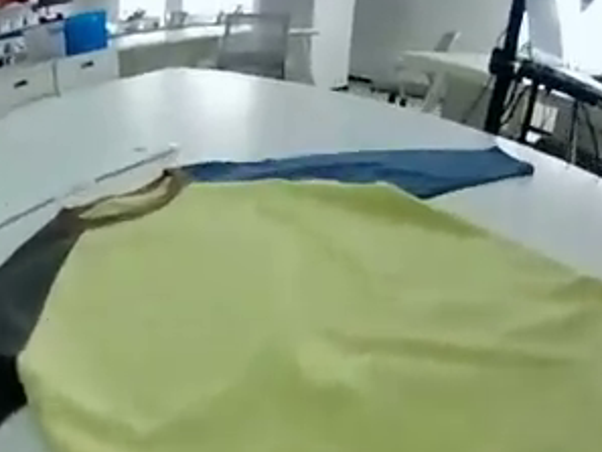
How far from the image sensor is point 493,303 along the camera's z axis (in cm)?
26.5

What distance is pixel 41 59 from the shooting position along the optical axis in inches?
87.45

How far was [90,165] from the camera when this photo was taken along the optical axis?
0.47m

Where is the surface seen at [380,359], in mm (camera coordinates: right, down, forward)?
(42, 70, 216)

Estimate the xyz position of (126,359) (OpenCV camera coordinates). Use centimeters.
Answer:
(-9.4, 6.8, 20.7)

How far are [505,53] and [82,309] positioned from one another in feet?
2.99

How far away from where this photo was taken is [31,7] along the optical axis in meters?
4.37

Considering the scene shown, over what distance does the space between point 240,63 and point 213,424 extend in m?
2.89

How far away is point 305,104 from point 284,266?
19.77 inches

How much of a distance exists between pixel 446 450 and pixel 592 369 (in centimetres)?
12.5

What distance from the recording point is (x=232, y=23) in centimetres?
274.7

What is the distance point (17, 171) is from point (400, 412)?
21.37 inches

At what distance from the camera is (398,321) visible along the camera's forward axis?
24.5 cm

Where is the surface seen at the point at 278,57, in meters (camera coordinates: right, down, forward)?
(-0.156, -1.139, 2.722)

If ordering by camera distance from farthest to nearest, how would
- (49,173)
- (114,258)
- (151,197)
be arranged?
(49,173) > (151,197) > (114,258)

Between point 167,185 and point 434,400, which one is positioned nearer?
point 434,400

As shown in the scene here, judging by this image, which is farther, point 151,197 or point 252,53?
point 252,53

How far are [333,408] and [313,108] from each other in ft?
1.94

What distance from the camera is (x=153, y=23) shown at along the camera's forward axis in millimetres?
4647

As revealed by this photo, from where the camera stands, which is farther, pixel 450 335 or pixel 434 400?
pixel 450 335

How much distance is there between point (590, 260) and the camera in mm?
334

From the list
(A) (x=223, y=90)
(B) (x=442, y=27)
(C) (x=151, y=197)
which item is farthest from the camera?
(B) (x=442, y=27)

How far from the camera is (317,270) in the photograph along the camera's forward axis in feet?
0.94
